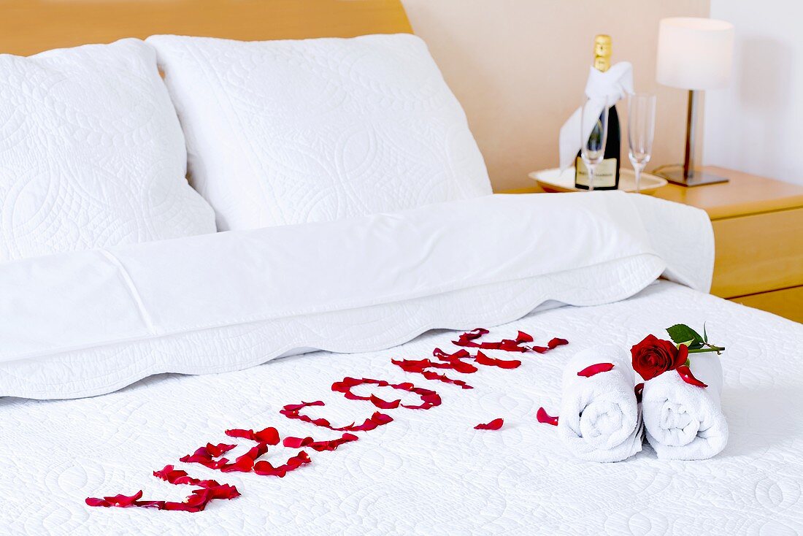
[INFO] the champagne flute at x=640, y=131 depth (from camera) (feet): 10
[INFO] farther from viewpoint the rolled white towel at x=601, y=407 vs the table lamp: table lamp
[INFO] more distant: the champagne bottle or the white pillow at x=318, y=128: champagne bottle
